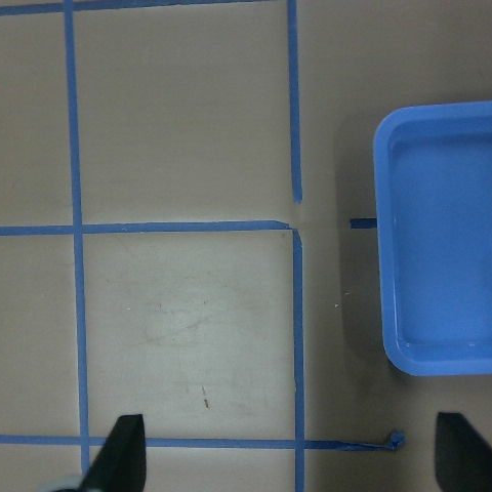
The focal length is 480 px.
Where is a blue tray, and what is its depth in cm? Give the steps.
Location: (473, 174)
Endpoints: (476, 103), (486, 372)
Size in pixels = √((486 − 476)² + (372 − 103)²) = 269 px
Physical size ≈ 26.7 cm
Distance from the camera = focal length × physical size / size in pixels = 480 × 26.7 / 269 = 47.6 cm
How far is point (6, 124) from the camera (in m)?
0.53
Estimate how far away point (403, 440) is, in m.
0.51
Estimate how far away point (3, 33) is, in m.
0.52
